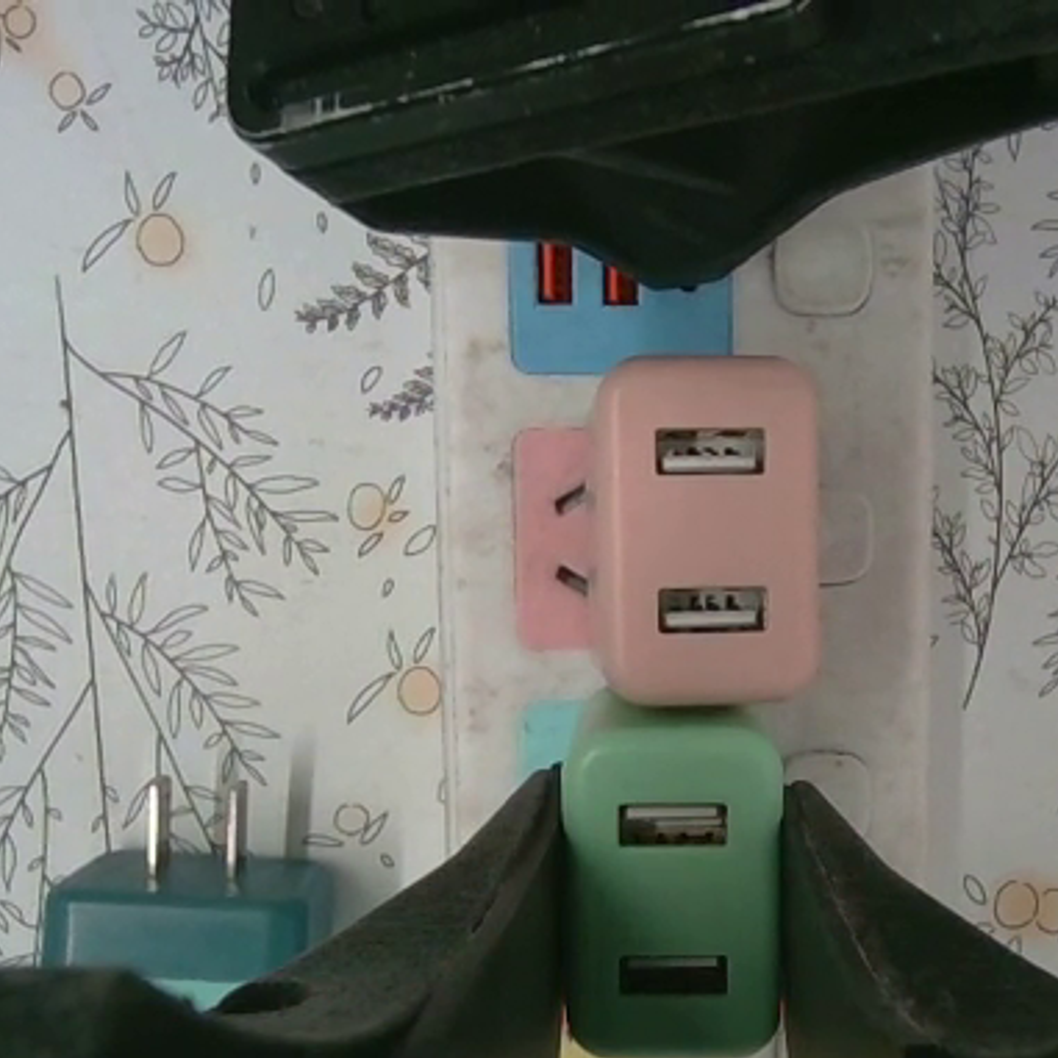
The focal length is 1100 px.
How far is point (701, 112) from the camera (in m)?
0.083
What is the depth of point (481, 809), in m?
0.170
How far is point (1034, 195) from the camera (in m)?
0.201
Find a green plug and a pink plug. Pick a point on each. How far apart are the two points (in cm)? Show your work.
Green plug: pixel (670, 884), depth: about 12.6 cm
Pink plug: pixel (706, 529), depth: about 12.4 cm
Gap in the image plane: about 4.1 cm
Depth gap = 12.6 - 12.4 = 0.2 cm
Total distance = sqrt(gap in the image plane^2 + depth gap^2) = sqrt(4.1^2 + 0.2^2) = 4.1 cm
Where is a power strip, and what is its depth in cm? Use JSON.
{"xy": [884, 723], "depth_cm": 17.5}
